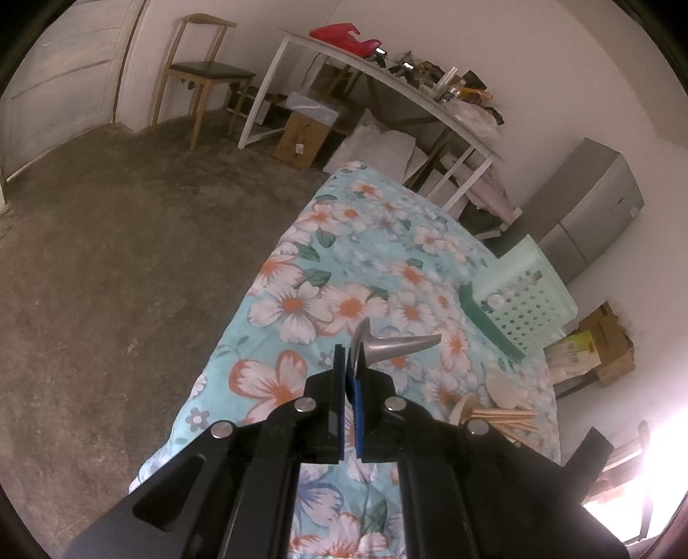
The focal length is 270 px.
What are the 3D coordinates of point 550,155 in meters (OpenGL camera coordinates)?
(1.797, 1.177, -1.559)

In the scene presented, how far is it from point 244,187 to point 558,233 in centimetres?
211.5

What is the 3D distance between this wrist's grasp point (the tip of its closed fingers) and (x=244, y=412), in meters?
0.082

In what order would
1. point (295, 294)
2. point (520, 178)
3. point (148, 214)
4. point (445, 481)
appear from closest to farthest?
point (445, 481) < point (295, 294) < point (148, 214) < point (520, 178)

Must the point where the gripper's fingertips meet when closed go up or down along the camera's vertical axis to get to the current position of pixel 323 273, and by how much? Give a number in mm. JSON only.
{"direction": "up", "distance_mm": 50}

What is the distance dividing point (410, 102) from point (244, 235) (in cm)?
159.7

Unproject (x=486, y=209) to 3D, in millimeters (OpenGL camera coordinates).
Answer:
(1124, 635, -1806)

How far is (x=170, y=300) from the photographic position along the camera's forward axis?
623 mm

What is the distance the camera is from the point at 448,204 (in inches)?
43.62

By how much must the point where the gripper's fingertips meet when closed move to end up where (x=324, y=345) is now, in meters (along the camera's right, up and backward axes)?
(-0.015, -0.010, -0.078)

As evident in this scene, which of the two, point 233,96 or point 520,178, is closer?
point 233,96

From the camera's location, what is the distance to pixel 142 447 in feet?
1.251

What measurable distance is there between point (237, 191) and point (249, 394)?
105.1cm

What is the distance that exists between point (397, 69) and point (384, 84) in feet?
1.767

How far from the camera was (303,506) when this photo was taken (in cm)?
12.6

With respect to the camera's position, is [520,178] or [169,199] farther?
[520,178]

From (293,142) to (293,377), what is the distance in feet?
4.522

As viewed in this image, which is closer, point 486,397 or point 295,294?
point 295,294

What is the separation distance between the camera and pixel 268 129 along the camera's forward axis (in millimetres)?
1460

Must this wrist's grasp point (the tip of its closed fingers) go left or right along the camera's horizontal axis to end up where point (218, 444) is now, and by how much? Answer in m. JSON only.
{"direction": "left", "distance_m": 0.035}

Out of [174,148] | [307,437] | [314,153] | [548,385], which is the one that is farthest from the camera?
[314,153]

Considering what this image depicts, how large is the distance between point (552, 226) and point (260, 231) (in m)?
1.992

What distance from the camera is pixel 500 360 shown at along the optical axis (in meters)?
0.333

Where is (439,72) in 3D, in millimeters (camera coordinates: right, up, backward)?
(718, 1644, -1395)

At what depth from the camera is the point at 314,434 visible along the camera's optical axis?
7.0 centimetres

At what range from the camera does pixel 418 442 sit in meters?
0.062

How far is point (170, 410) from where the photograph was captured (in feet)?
1.555
